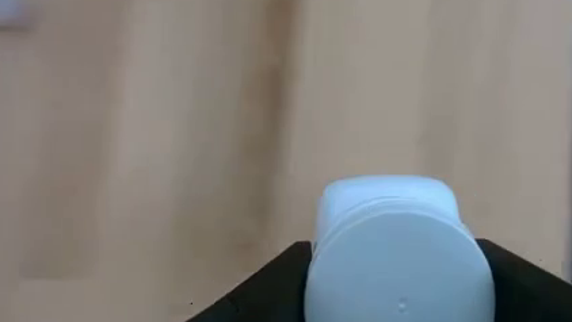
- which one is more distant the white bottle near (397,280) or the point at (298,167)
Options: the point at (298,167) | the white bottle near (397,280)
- the point at (298,167)
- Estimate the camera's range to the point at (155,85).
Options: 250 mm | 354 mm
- 354 mm
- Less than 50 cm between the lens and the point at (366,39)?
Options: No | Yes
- Yes
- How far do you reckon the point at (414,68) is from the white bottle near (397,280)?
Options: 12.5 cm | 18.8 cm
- 18.8 cm
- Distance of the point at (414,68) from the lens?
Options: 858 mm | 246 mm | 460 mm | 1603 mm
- 246 mm
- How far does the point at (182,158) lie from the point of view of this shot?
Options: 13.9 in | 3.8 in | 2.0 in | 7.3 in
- 13.9 in
